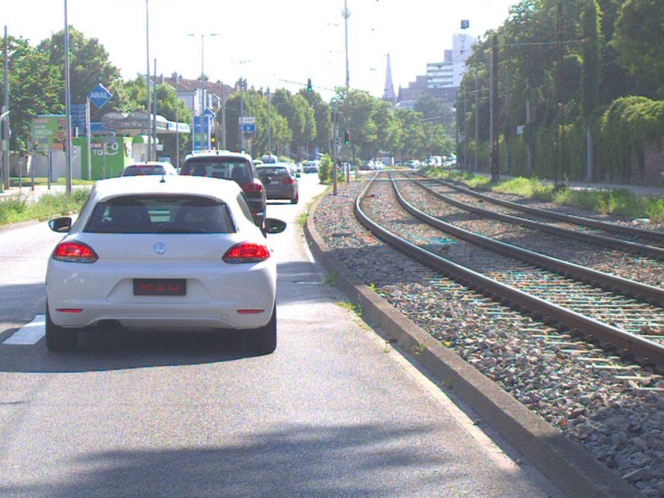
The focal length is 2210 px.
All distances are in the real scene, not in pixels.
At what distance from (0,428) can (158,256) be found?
4.31 m

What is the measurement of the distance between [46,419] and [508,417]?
256 cm

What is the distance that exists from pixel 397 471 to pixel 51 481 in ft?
5.26

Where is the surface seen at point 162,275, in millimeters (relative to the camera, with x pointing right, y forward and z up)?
(-1226, 15936, -191)

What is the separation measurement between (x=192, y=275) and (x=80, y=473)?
5723mm

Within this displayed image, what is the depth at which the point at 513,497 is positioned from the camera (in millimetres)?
9510

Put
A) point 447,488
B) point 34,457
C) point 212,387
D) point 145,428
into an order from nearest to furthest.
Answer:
point 447,488 → point 34,457 → point 145,428 → point 212,387

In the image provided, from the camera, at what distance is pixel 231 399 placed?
520 inches

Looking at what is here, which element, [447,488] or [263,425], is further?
[263,425]

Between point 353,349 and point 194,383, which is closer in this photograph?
point 194,383

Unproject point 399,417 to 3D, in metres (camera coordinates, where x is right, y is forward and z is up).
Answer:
(0.38, 12.45, -0.94)

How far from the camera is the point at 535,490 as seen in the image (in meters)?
9.77

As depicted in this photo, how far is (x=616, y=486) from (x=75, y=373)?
20.5ft

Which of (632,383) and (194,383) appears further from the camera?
(194,383)

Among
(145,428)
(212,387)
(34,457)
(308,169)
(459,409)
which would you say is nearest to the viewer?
(34,457)

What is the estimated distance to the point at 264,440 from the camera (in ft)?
37.6

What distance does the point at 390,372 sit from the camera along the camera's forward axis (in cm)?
1487

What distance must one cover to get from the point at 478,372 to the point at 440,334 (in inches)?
98.8

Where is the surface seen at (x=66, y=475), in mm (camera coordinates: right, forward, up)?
(-1215, 10085, -1031)

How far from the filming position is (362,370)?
15.1 meters

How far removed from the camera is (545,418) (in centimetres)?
1129

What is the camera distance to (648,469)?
951 cm

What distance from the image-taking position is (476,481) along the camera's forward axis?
10026 millimetres
